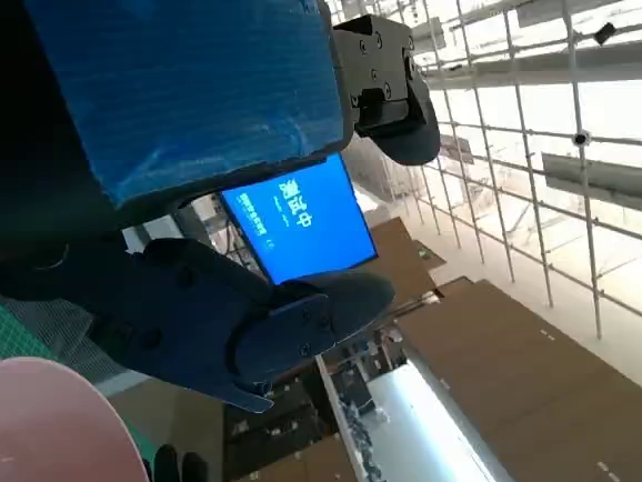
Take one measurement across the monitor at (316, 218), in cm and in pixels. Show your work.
Real size: about 35.9 cm
Endpoints: (249, 241), (357, 205)
Size in the image = sqrt((357 - 249)^2 + (241 - 205)^2) = 114 px
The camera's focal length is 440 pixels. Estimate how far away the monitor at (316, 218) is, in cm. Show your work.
Distance = focal length * real size / size in the image = 440 * 35.9 / 114 = 138.6 cm
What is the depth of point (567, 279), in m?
3.563
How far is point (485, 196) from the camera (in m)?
4.239
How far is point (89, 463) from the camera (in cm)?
34.3
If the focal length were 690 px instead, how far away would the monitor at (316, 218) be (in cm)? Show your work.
Distance = focal length * real size / size in the image = 690 * 35.9 / 114 = 217.3 cm
